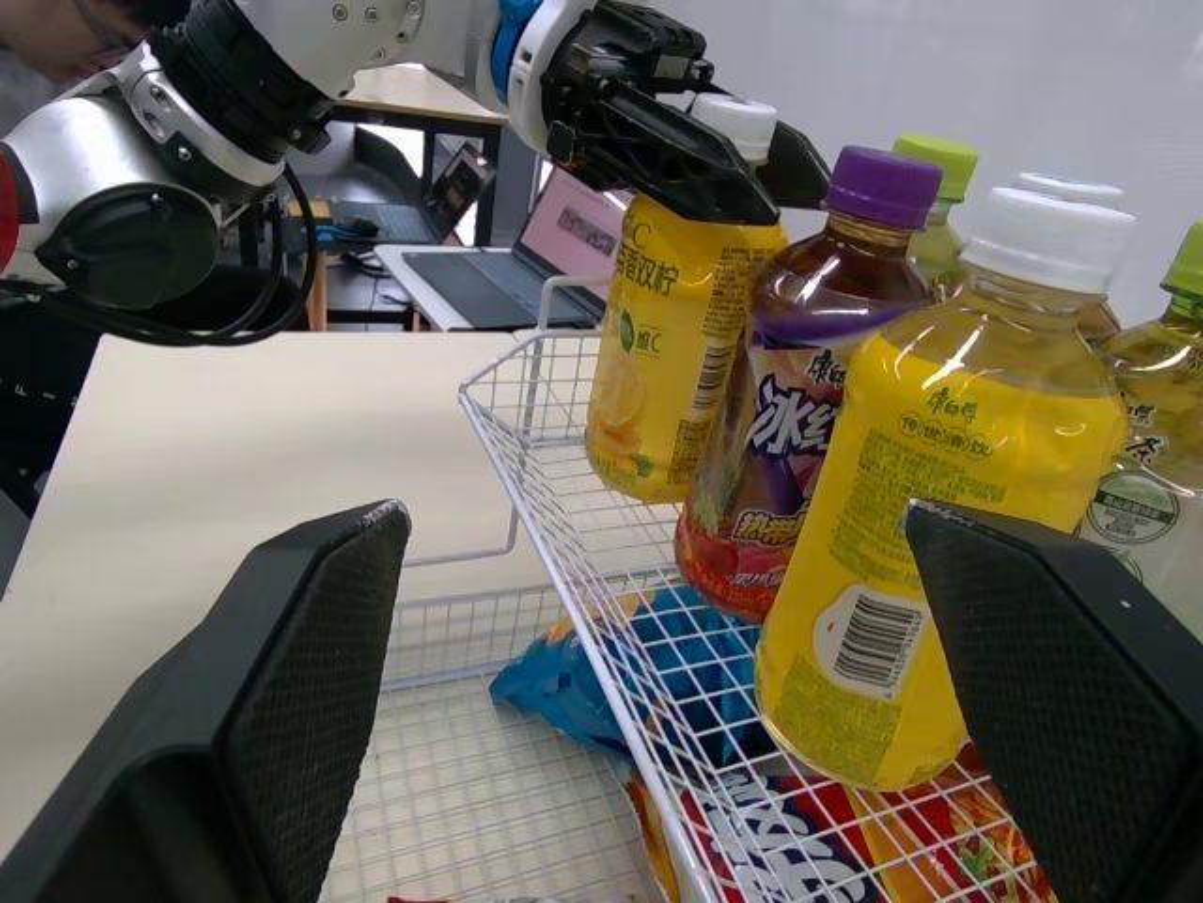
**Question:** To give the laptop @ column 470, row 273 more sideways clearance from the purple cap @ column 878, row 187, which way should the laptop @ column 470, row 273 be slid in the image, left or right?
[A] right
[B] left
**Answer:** B

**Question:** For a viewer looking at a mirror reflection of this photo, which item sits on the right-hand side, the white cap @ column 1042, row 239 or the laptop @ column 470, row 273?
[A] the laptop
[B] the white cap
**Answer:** A

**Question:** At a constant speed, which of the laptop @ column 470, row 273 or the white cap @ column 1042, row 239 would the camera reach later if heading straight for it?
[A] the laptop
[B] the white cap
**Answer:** A

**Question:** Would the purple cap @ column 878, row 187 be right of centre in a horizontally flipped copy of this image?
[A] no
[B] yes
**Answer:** A

